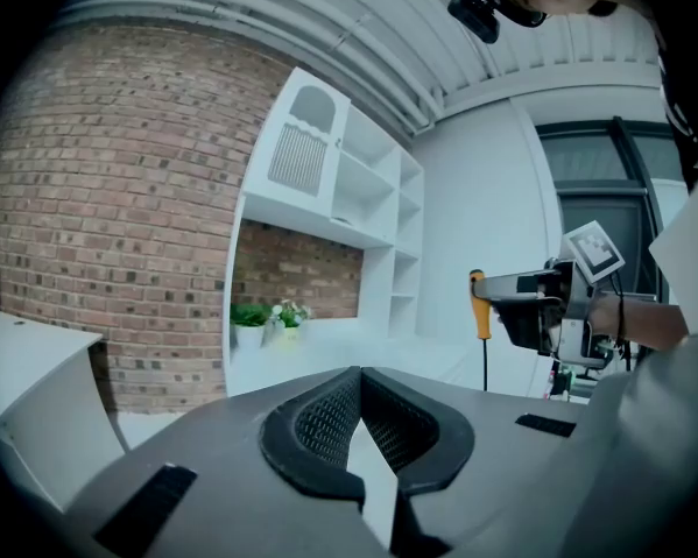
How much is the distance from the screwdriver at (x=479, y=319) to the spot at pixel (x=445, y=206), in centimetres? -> 133.3 centimetres.
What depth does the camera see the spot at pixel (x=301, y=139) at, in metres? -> 0.523 metres.
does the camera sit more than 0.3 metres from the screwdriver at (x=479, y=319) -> No.
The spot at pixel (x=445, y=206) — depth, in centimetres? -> 121.8 centimetres.
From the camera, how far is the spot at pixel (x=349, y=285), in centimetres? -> 109.9 centimetres.
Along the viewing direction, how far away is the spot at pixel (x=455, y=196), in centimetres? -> 116.4 centimetres.
